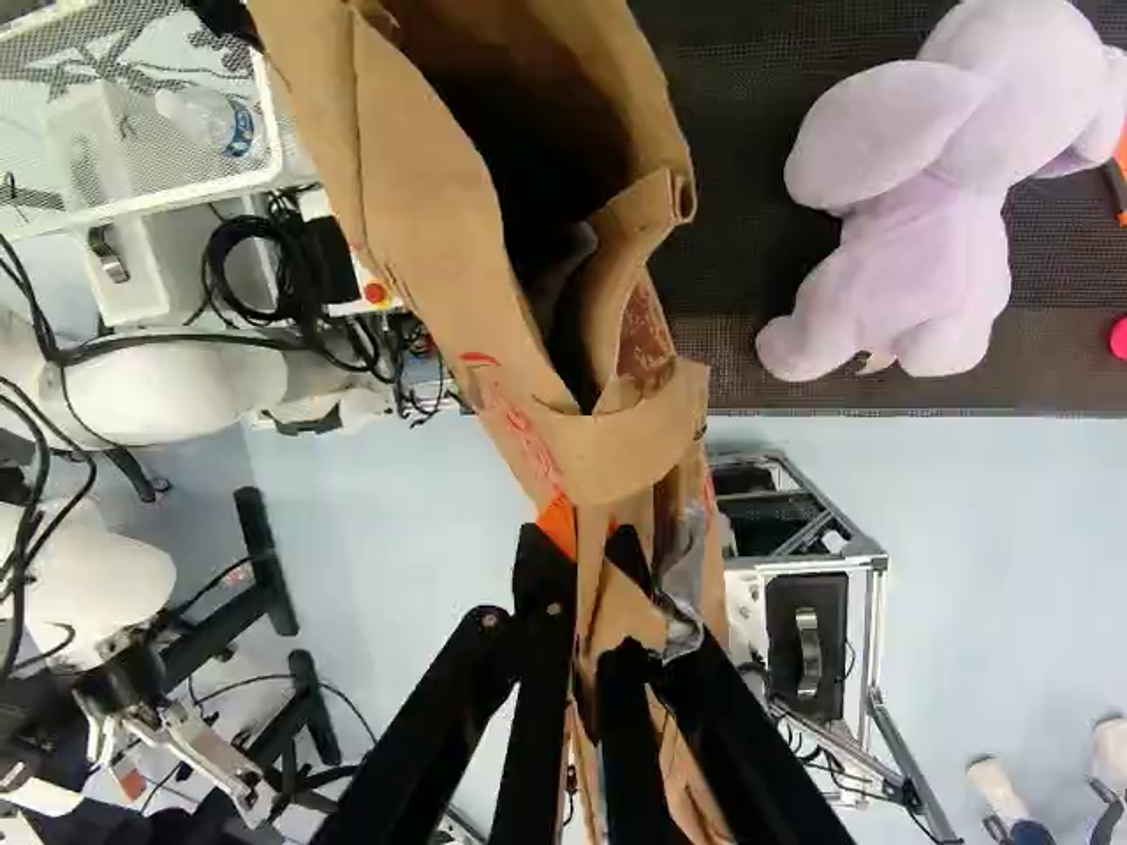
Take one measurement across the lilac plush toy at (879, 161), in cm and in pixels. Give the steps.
Actual size ~ 18.1 cm
Endpoints: (808, 116), (1006, 242)
Size in pixels = sqrt((1006 - 808)**2 + (242 - 116)**2) = 235 px
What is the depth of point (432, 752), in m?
0.091
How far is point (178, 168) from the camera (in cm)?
53.4
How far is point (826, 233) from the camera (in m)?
0.428
